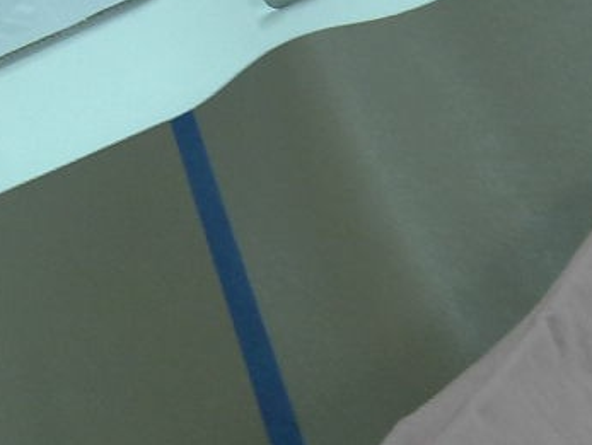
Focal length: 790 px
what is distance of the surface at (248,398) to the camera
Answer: About 24.6 cm.
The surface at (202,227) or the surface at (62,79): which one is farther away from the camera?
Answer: The surface at (62,79).
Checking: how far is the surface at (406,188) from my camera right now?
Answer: Roughly 27.0 cm from the viewpoint.
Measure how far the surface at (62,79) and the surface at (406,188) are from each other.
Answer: Around 29.8 cm, point to point.
